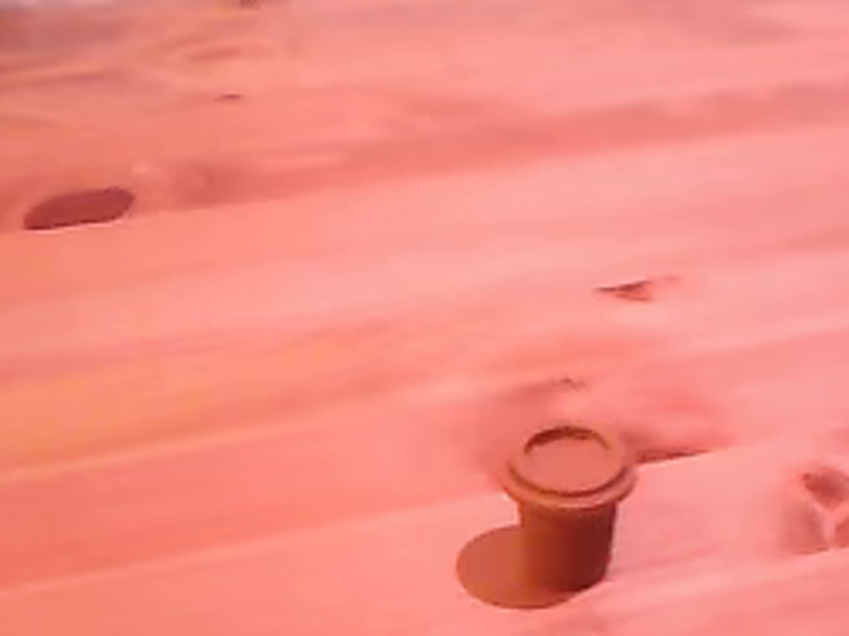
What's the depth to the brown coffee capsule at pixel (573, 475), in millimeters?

341 millimeters

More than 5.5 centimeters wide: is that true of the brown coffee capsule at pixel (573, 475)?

no

